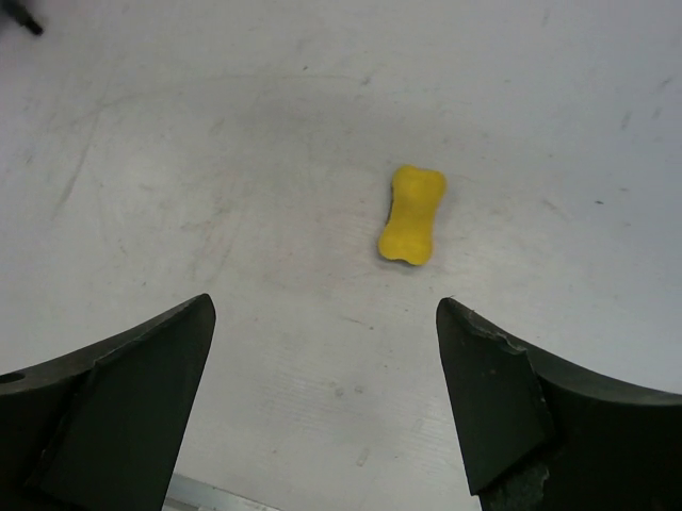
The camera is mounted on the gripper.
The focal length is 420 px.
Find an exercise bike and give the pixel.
No exercise bike in view.
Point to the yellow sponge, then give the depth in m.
(412, 213), 0.310 meters
